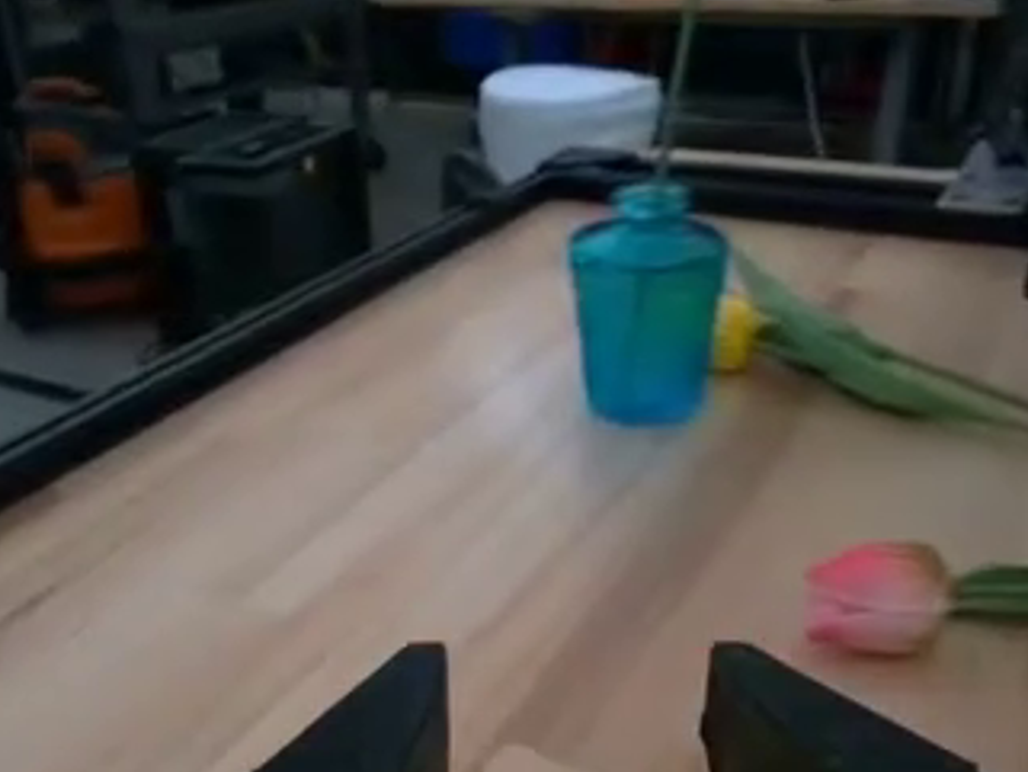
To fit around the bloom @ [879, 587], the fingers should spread 4.2 centimeters.
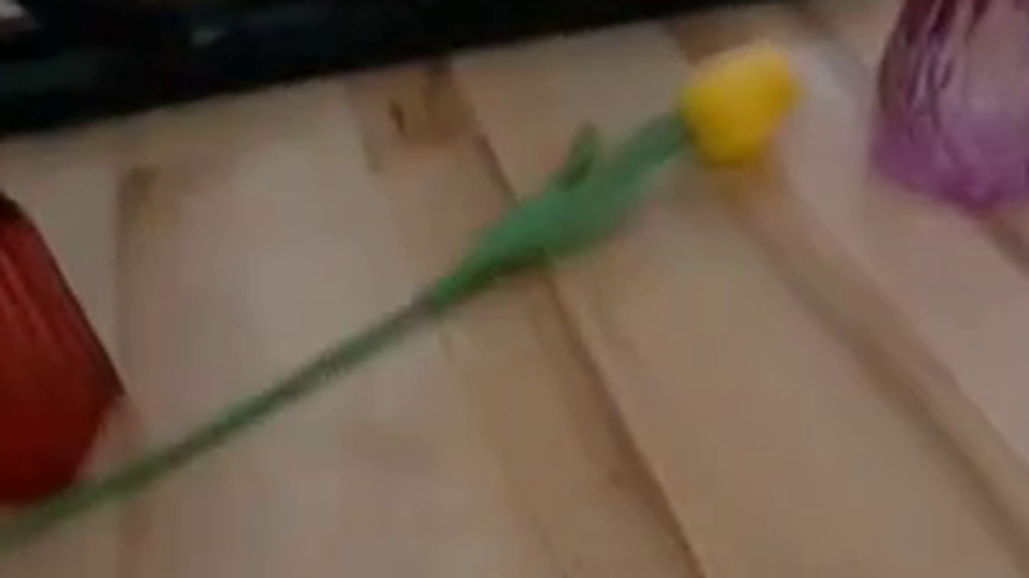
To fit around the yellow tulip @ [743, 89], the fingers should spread 4.3 centimeters.
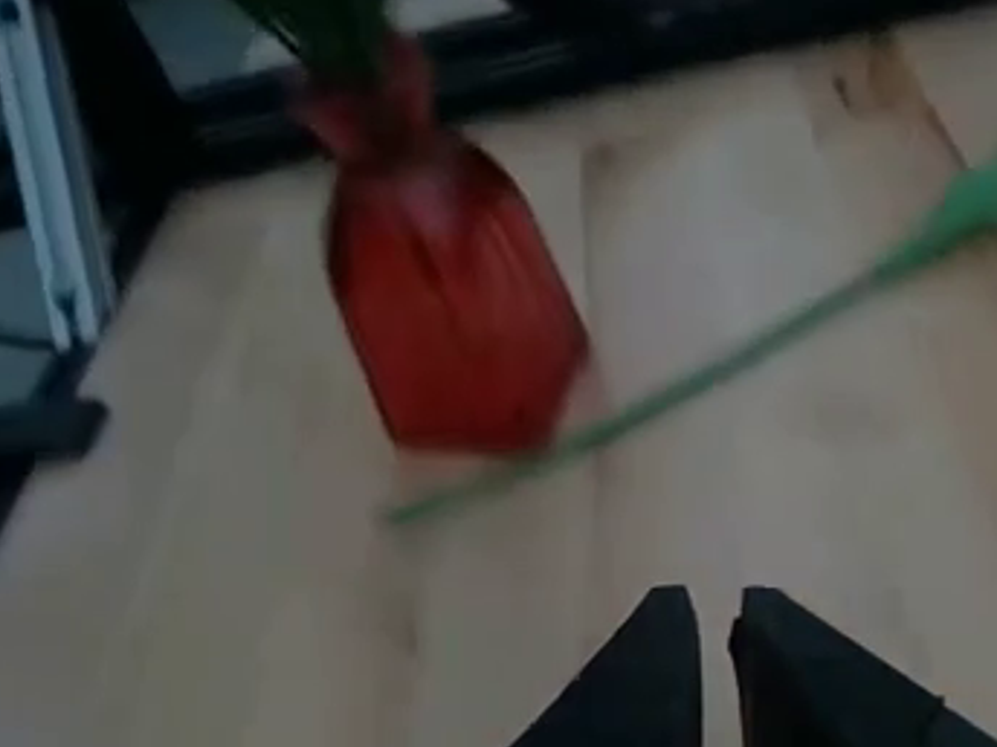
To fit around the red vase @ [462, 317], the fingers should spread 5.7 centimeters.
